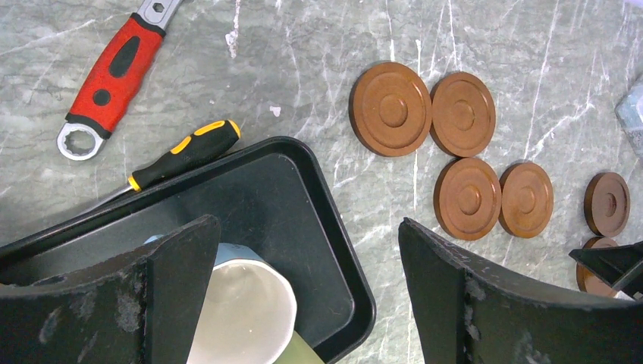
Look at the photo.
Input: How far should I advance the hand so its fingertips are level with the red-handled wrench at pixel (x=110, y=87)?
Output: 15.2 cm
Input: I'm aiming for the screwdriver at pixel (x=213, y=139): left or right from here?
Output: left
Input: Along the gripper's pointing direction, how far is the fingertip plane from the screwdriver at pixel (x=213, y=139)?
Output: 13.3 cm
Input: I need to line up with the red-handled wrench at pixel (x=110, y=87). How far sideways?
Output: 17.2 cm to the left
